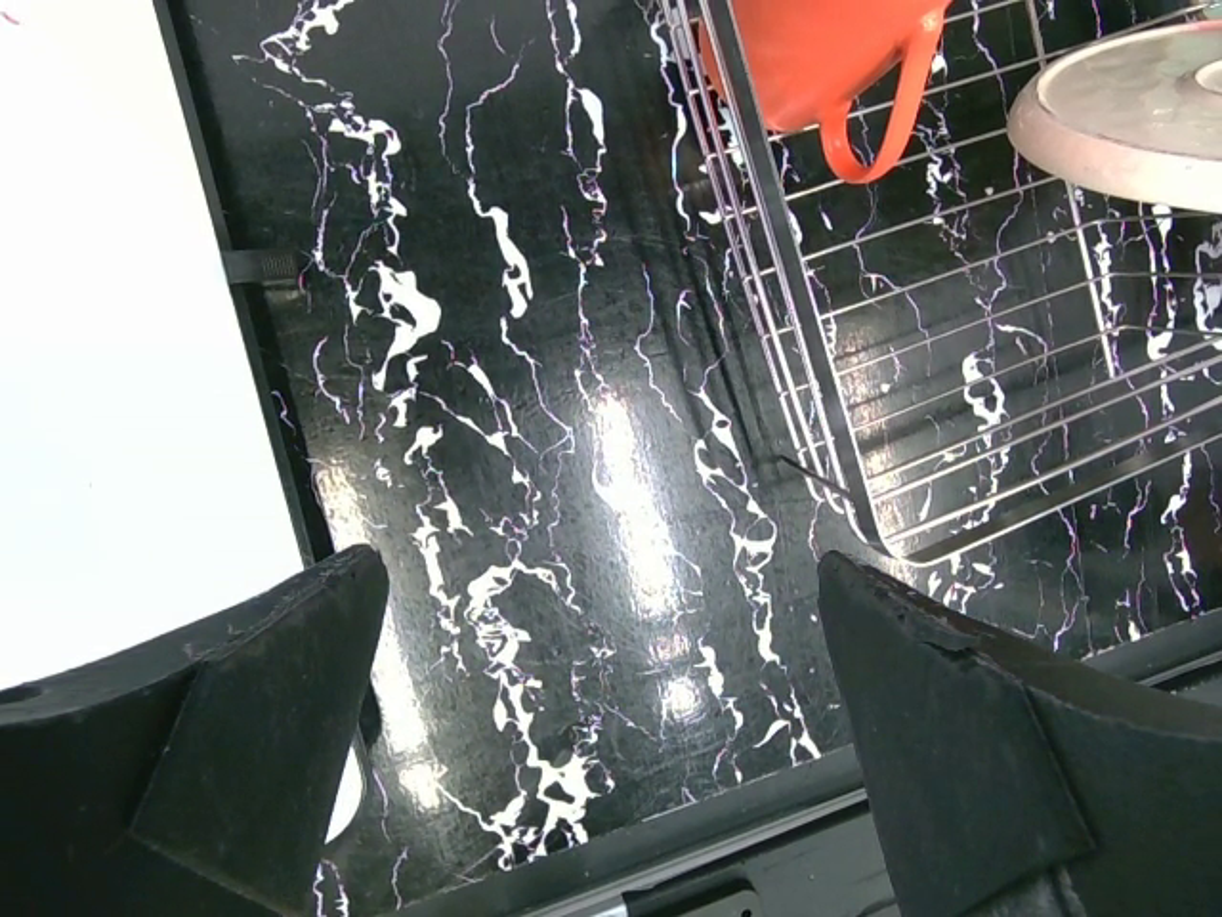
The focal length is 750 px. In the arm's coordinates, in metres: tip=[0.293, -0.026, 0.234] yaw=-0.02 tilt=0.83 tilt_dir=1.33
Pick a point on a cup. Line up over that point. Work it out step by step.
Cup: pixel (816, 52)
Where the gripper would land: (505, 475)
Gap right in the image ≈ 0.112 m
Gap up in the image ≈ 0.171 m
Image right, in the arm's axes = (cos(yaw), sin(yaw)) = (cos(-0.02), sin(-0.02)) = (1.000, -0.020)
Image up, in the arm's axes = (-sin(yaw), cos(yaw)) = (0.020, 1.000)
Move = gap right * image right + gap up * image up = 0.112 * (1.000, -0.020) + 0.171 * (0.020, 1.000) = (0.115, 0.169) m
Goal = tip + move = (0.293, -0.026) + (0.115, 0.169) = (0.408, 0.143) m
Distance to move = sqrt(0.115^2 + 0.169^2) = 0.204 m
Lined up to begin with (within 0.02 m)? 0.204 >= 0.02, so no
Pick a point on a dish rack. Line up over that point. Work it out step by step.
Dish rack: pixel (990, 354)
Where the gripper would land: (505, 475)
Gap right in the image ≈ 0.274 m
Gap up in the image ≈ 0.067 m
Image right, in the arm's axes = (cos(yaw), sin(yaw)) = (cos(-0.02), sin(-0.02)) = (1.000, -0.020)
Image up, in the arm's axes = (-sin(yaw), cos(yaw)) = (0.020, 1.000)
Move = gap right * image right + gap up * image up = 0.274 * (1.000, -0.020) + 0.067 * (0.020, 1.000) = (0.275, 0.062) m
Goal = tip + move = (0.293, -0.026) + (0.275, 0.062) = (0.568, 0.036) m
Distance to move = sqrt(0.275^2 + 0.062^2) = 0.282 m
Lined up to begin with (within 0.02 m)? 0.282 >= 0.02, so no
